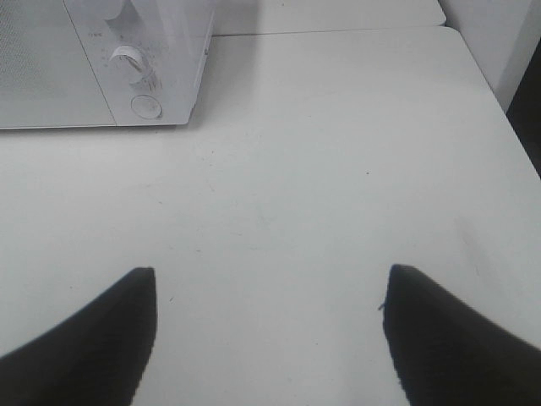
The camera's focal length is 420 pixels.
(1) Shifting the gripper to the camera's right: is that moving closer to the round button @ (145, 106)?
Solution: no
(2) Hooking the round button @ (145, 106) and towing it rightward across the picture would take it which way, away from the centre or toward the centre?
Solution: toward the centre
